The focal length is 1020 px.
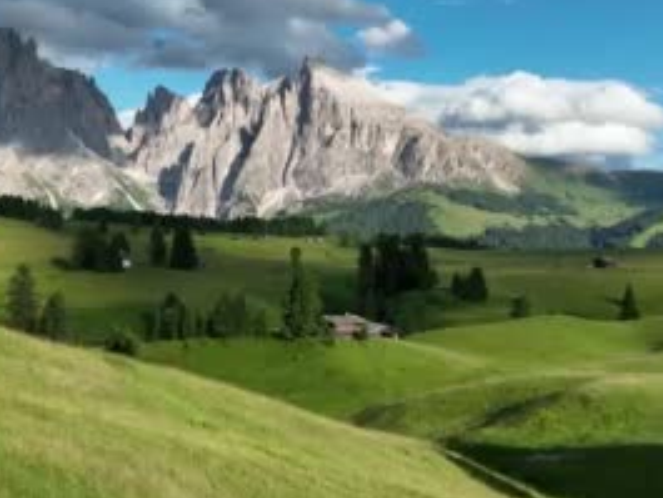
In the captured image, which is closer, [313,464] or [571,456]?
[313,464]

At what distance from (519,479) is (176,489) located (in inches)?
2129

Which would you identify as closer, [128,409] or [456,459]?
[128,409]

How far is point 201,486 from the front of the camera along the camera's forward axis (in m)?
20.4

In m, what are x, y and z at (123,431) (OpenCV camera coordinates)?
(-5.13, 4.50, 25.05)

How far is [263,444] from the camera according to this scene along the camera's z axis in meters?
34.9

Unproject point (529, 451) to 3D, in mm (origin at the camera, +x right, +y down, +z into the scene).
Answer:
(14564, 14995, 76792)

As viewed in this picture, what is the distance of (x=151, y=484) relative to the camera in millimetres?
18567

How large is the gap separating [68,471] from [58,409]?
28.5 ft

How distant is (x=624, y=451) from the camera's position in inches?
2885

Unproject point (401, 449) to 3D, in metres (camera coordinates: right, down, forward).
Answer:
(3.77, 10.90, 56.16)

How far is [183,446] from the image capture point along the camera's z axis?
25080 mm

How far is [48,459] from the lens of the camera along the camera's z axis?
18544mm

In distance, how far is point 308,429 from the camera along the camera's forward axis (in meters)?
45.9

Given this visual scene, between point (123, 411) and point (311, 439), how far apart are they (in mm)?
12719

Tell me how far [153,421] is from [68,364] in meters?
9.60

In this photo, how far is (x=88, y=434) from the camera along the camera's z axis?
23.3 meters

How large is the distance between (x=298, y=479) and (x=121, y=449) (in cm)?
493

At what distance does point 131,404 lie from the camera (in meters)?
36.4

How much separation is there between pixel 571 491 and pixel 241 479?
155 ft
